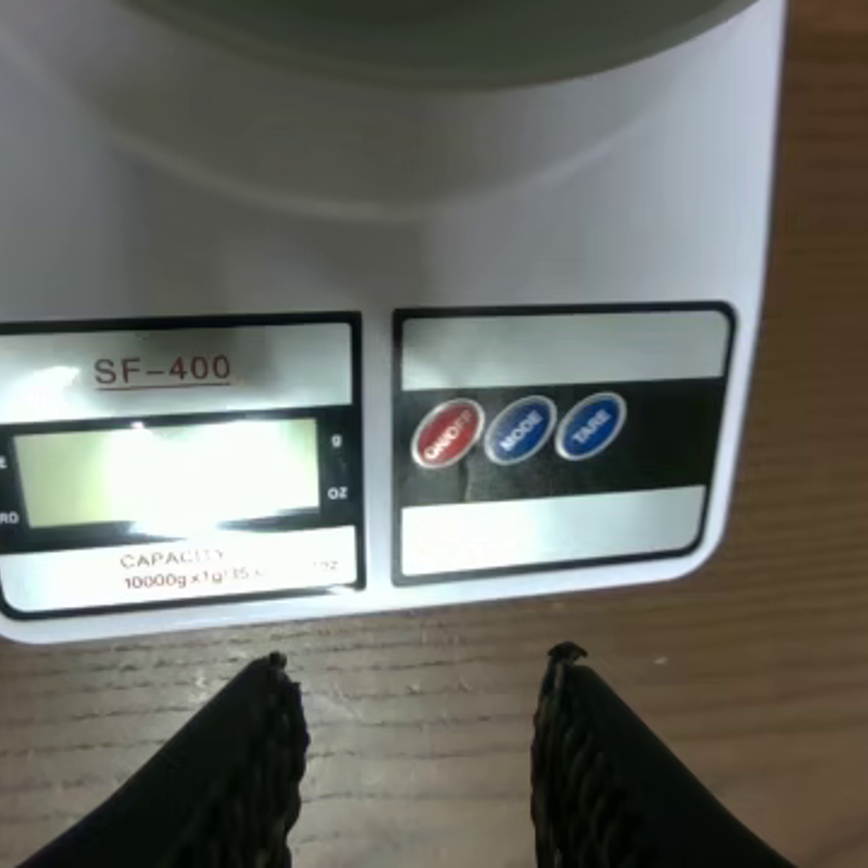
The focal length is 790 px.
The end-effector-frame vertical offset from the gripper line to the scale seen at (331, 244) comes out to 1.7 inches up.
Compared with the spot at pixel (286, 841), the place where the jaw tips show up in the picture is higher.
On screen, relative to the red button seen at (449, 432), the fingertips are lower.
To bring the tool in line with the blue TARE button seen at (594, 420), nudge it right.
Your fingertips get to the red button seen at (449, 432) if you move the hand 0.2 inches right, 0.3 inches up and 2.5 inches forward.
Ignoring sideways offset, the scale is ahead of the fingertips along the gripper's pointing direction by 2.4 inches.
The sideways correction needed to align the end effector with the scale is 0.6 inches left.
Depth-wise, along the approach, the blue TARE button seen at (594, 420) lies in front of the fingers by 2.7 inches.
